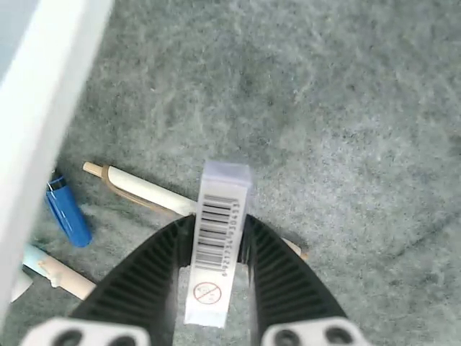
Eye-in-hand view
**Jaw opening for the small white block at column 222, row 190 (cm)? Leave out the unit.**
1.7

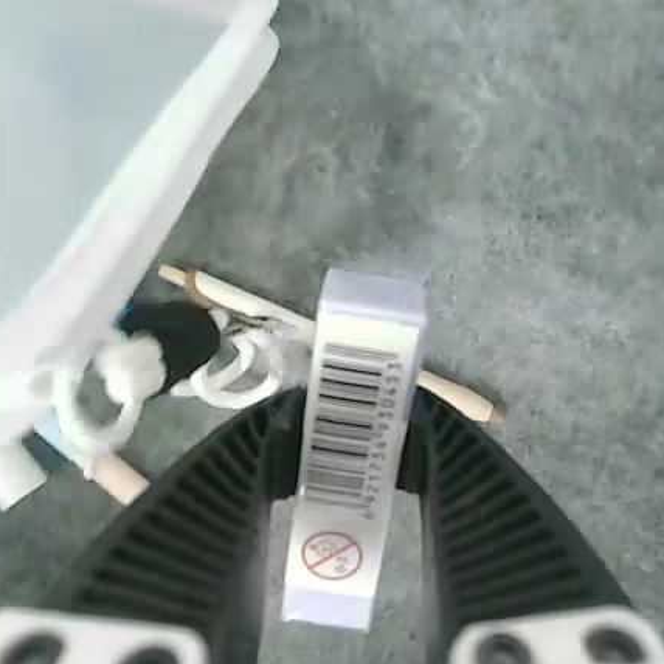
**Jaw opening for the small barcoded eraser at column 368, row 334 (cm)? Leave out the unit.**
1.7

